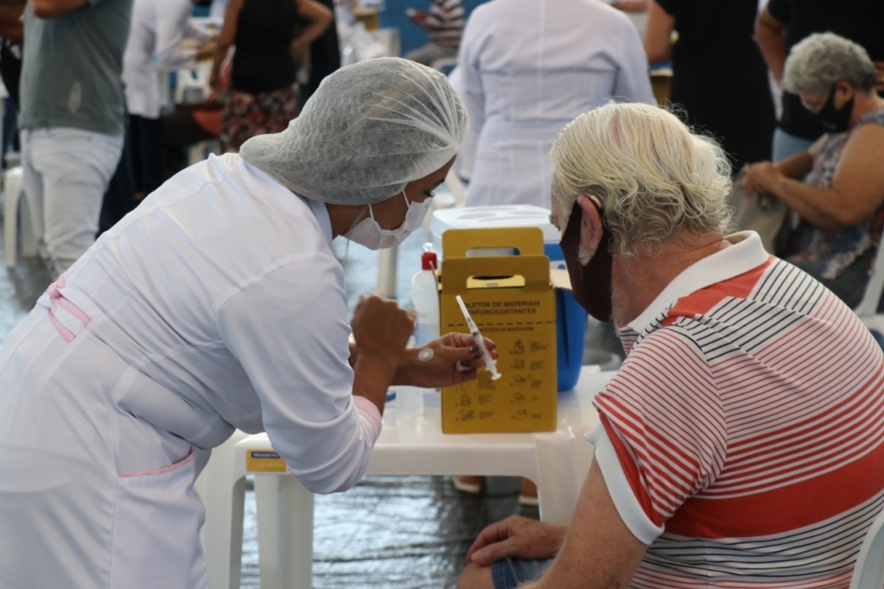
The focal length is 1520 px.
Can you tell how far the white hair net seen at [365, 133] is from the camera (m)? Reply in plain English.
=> The white hair net seen at [365, 133] sits 1.98 m from the camera.
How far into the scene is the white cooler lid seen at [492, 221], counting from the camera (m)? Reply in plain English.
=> The distance from the camera to the white cooler lid seen at [492, 221] is 2.67 m.
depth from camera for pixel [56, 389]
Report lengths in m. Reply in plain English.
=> The distance from the camera to pixel [56, 389] comes out to 1.93 m.
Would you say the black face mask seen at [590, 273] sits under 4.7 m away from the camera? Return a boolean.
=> true
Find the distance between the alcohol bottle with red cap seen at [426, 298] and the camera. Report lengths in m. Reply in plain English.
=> The alcohol bottle with red cap seen at [426, 298] lies at roughly 2.43 m from the camera.
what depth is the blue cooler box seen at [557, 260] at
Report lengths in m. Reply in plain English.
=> In camera coordinates, the blue cooler box seen at [557, 260] has a depth of 2.59 m.
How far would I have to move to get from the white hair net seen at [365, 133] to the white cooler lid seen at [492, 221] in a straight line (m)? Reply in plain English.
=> The real-world distance between the white hair net seen at [365, 133] and the white cooler lid seen at [492, 221] is approximately 0.72 m.
